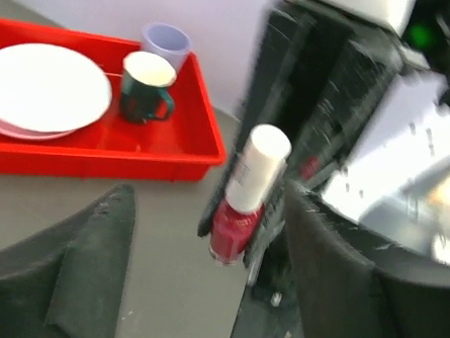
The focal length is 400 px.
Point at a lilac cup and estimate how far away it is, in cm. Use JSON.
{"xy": [167, 40], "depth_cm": 75.0}
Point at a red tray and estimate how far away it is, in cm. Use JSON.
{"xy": [60, 157], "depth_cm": 54.7}
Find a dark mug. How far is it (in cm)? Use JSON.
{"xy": [142, 89], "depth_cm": 65.2}
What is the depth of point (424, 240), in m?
0.786
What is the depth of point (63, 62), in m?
0.702
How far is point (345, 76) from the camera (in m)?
0.178
